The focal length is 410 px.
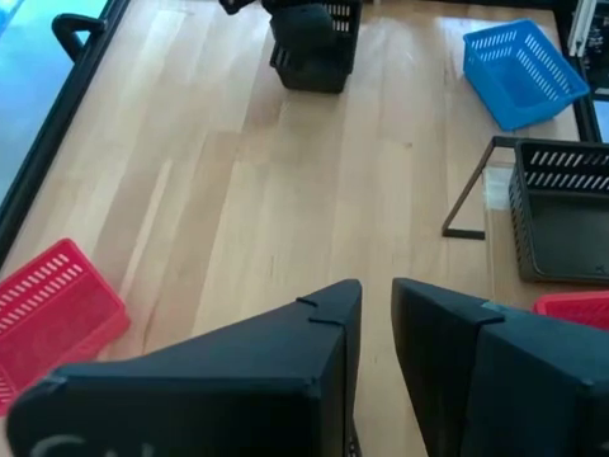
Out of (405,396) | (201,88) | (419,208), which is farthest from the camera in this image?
(201,88)

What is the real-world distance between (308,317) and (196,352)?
22 mm

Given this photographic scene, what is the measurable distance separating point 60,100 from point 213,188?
0.276m

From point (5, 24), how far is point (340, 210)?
2.199 m

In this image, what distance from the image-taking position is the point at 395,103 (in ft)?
1.909

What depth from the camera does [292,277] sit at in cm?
47.5

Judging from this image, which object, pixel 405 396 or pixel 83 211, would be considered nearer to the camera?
pixel 405 396

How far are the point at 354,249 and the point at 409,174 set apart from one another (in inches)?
5.07

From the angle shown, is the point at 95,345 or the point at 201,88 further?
the point at 201,88

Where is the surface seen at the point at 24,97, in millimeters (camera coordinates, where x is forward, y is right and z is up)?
(1738, -1129, 532)

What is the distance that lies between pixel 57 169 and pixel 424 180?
480mm

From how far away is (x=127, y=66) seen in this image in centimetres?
64.0

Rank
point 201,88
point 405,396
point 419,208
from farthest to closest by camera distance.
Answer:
point 201,88, point 419,208, point 405,396

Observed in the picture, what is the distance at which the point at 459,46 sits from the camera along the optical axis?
0.627 meters

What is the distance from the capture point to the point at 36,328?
1.516ft

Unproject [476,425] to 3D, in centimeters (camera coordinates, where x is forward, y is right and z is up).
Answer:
(6.2, 2.7, -3.1)

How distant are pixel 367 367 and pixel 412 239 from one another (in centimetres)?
16.0

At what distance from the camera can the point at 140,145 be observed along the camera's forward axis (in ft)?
1.879

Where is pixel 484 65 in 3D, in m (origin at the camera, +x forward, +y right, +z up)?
(0.541, 0.244, 0.222)

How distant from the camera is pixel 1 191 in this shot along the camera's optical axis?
1.523 metres

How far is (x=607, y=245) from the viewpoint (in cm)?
31.8

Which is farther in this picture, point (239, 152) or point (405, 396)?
point (239, 152)

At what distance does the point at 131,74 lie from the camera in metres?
0.632
